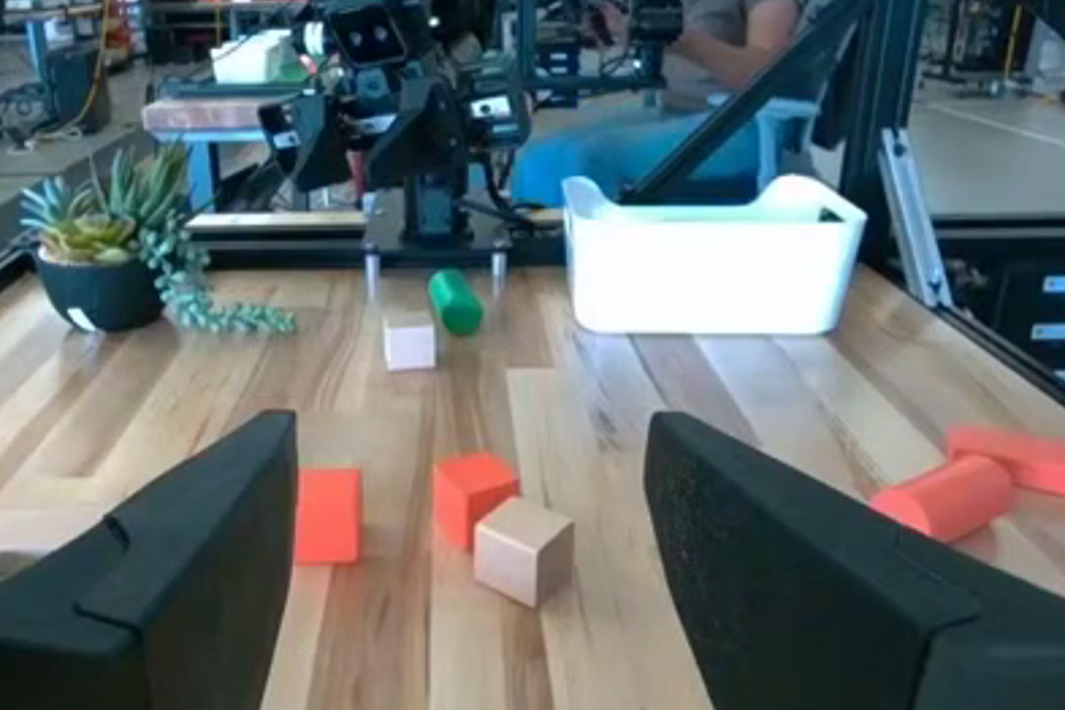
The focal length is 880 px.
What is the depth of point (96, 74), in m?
4.454
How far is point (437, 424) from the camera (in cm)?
50.6
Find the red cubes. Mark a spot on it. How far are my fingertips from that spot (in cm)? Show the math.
Where the fingertips would meet: pixel (491, 457), depth ≈ 11.0 cm
Red cubes: pixel (478, 491), depth ≈ 38.8 cm
Ahead = object depth - fingertip depth = 38.8 - 11.0 = 27.8 cm
Right of the fingertips ≈ 2.0 cm
Down from the fingertips ≈ 6.4 cm
Straight-line distance = √(ahead² + right² + down²) = √(27.8² + 2.0² + 6.4²) = 28.6 cm
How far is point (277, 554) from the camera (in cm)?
9.2
